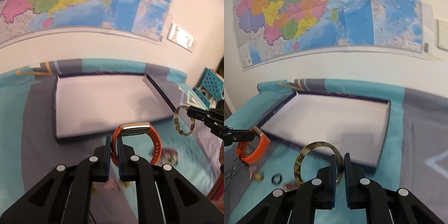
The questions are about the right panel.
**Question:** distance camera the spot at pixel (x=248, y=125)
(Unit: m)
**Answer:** ~0.340 m

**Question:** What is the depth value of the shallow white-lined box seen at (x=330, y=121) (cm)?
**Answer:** ~29.4 cm

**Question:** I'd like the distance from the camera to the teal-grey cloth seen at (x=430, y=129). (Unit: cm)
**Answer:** ~22.6 cm

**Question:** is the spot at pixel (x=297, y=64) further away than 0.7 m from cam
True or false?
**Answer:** False

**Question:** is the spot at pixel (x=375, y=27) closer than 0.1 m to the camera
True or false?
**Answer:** False

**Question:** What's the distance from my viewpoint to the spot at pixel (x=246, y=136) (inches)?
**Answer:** ~6.7 in

